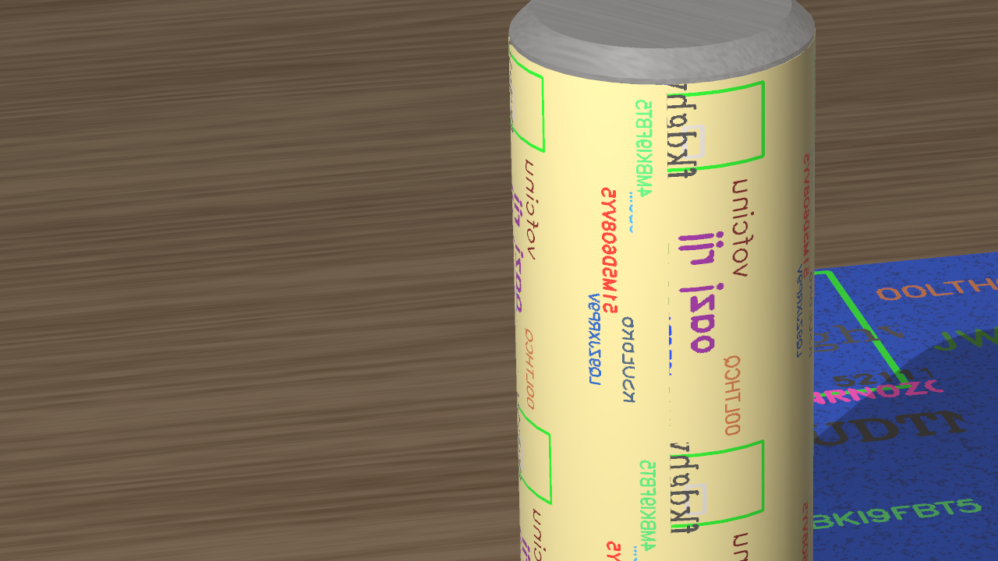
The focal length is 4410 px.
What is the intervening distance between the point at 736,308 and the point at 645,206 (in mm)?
25

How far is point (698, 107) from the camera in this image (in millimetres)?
742

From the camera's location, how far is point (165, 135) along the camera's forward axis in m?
3.07

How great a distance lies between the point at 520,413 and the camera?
2.580ft

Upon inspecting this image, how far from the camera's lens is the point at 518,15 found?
0.77 metres

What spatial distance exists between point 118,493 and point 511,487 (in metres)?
0.23

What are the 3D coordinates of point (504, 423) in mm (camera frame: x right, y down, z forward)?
(3, 85, 2614)

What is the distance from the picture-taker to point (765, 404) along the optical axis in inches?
30.28

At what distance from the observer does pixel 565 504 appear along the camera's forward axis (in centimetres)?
77.8

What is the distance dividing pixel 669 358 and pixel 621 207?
0.094 feet

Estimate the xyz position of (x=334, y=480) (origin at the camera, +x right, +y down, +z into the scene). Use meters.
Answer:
(-0.095, 0.115, 2.546)

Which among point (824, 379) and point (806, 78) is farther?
point (824, 379)

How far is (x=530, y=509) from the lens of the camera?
0.79 m

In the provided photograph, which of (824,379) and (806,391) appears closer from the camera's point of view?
(806,391)

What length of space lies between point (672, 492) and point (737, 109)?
2.79 inches

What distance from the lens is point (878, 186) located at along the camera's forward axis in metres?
2.95

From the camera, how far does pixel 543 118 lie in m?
0.75

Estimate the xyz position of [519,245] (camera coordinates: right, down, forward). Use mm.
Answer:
(4, -6, 772)

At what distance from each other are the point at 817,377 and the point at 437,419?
168.0 centimetres

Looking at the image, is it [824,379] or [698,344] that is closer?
[698,344]
